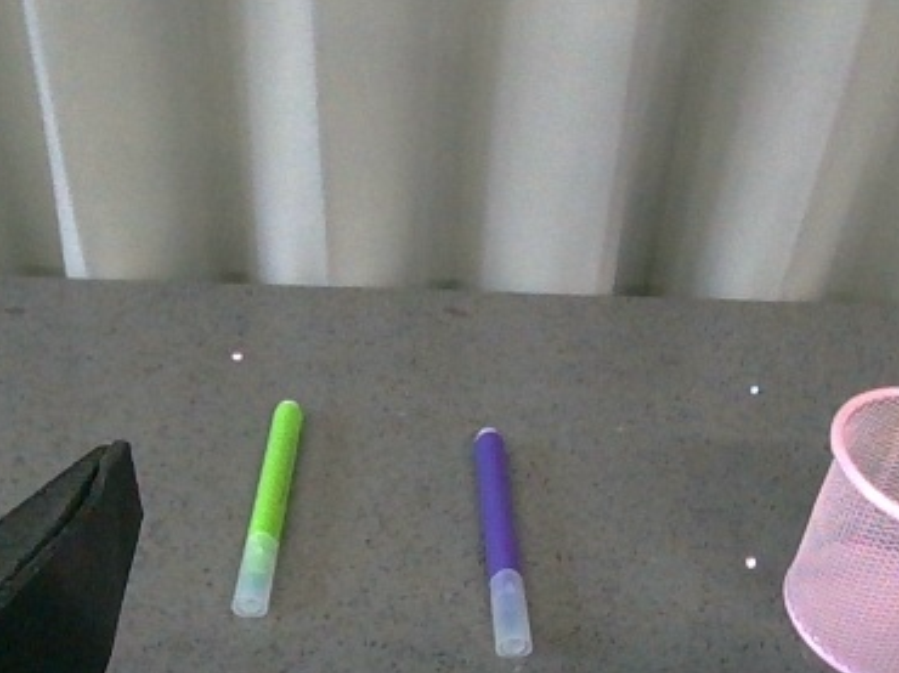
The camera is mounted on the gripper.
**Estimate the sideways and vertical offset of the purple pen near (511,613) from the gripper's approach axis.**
2.6 cm right, 26.4 cm down

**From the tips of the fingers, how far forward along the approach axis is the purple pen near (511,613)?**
about 21.3 cm

